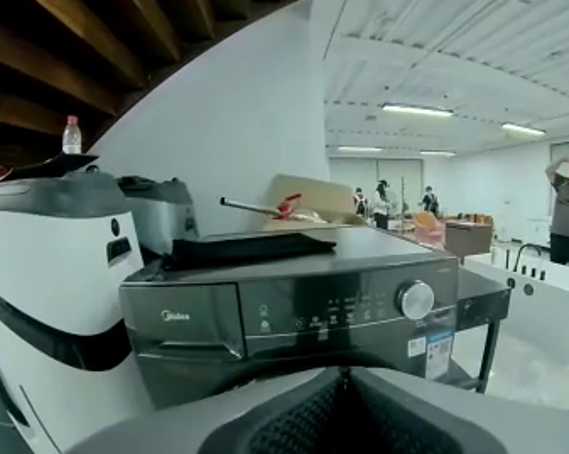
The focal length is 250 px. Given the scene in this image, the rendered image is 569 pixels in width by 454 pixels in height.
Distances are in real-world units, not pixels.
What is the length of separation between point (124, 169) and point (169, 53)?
2.845ft

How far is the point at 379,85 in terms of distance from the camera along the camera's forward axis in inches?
147.38

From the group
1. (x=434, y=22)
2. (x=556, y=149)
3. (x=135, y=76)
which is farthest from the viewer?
(x=556, y=149)

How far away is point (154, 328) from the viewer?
0.423 metres

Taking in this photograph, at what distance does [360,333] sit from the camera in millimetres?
418

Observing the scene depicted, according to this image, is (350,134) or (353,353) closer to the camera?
(353,353)

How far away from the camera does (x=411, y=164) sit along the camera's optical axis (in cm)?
573.6

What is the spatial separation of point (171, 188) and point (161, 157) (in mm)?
509

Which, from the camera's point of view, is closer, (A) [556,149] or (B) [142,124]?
(B) [142,124]

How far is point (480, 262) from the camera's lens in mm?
2159

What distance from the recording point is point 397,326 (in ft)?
1.382

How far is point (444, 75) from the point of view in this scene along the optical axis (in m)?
2.959

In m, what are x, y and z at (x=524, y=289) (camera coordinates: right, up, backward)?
(2.139, -0.559, -1.640)

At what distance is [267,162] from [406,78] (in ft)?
9.770

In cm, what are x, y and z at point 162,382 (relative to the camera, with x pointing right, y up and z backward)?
(-24.4, -28.9, -43.7)

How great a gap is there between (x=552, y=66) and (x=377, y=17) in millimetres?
2517

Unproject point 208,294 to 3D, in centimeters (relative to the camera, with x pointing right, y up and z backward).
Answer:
(-12.6, -10.8, -41.3)

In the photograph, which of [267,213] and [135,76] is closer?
[267,213]

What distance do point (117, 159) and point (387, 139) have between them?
212.00 inches

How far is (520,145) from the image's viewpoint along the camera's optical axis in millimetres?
4175

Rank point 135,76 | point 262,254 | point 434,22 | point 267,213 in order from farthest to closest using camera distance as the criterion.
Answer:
point 434,22, point 135,76, point 267,213, point 262,254

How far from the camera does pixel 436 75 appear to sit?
119.90 inches

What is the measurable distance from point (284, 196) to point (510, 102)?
4530mm
